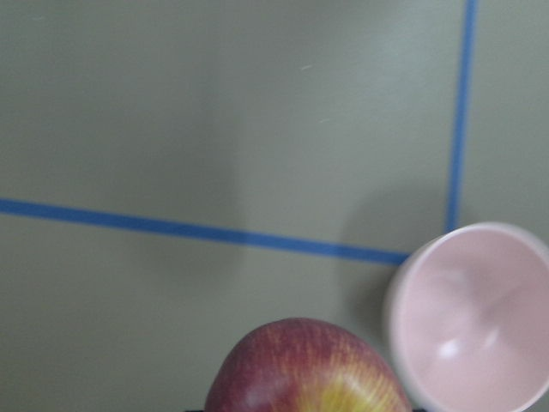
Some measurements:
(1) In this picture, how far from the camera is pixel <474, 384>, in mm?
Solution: 282
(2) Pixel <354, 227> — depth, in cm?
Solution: 30.4
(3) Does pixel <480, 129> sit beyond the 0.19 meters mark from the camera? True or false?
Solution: True
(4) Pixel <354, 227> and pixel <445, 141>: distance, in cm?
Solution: 10.3
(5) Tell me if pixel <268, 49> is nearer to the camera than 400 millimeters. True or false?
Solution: True
